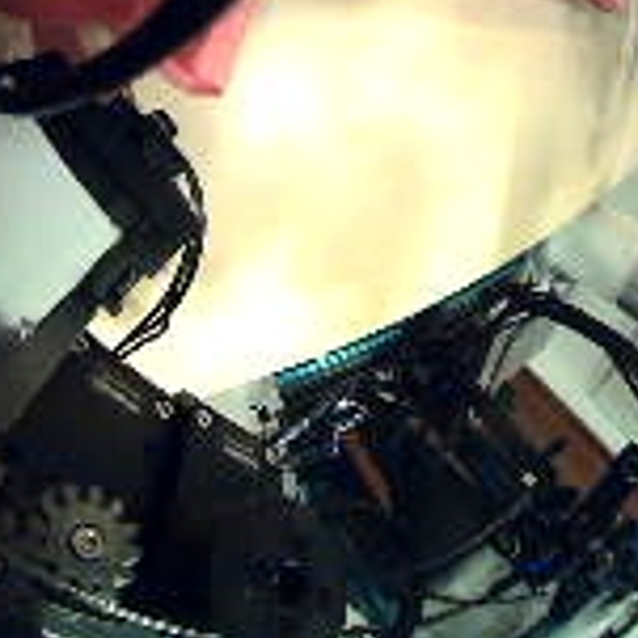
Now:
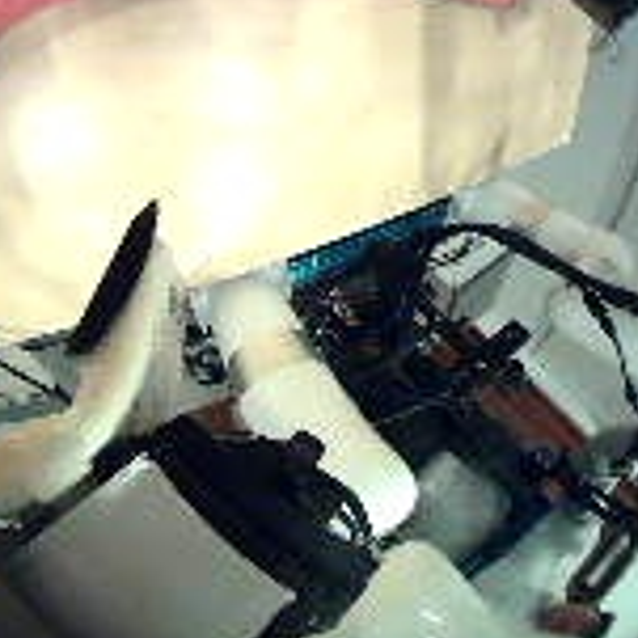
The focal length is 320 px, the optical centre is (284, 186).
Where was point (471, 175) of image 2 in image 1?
[572, 204]
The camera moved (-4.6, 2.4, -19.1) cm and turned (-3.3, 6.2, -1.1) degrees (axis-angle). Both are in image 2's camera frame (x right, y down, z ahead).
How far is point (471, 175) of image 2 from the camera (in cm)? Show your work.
In image 1: (572, 204)
Lens distortion: too large to triangulate
Depth by eye ~ 45.2 cm
